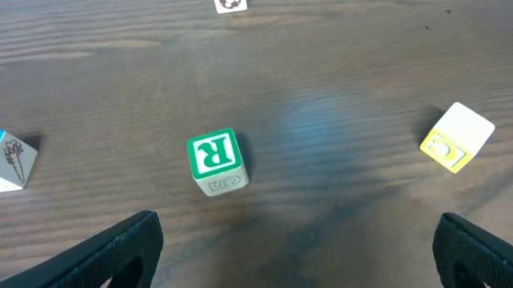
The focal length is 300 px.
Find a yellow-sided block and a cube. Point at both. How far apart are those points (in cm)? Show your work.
Yellow-sided block: pixel (450, 154), depth ≈ 19.8 cm
Cube: pixel (18, 154), depth ≈ 20.3 cm
Gap across the image ≈ 29.3 cm
Depth gap = 20.3 - 19.8 = 0.5 cm
Distance = √(gap across the image² + depth gap²) = √(29.3² + 0.5²) = 29.3 cm
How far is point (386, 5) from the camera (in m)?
0.310
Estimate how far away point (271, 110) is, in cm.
23.8
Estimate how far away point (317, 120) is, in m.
0.233
